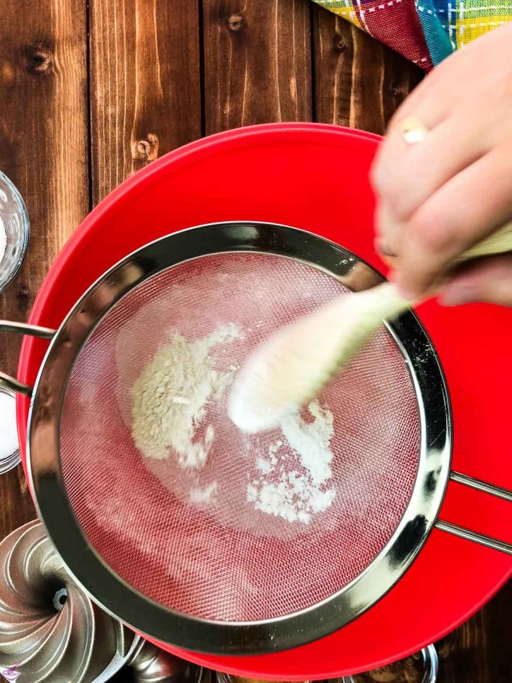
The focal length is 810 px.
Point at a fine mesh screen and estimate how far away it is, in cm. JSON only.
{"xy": [230, 477], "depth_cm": 43.9}
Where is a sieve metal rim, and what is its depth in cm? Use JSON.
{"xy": [71, 529], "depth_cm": 39.3}
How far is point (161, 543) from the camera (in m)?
0.428
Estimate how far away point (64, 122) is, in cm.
49.2
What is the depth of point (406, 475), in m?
0.421
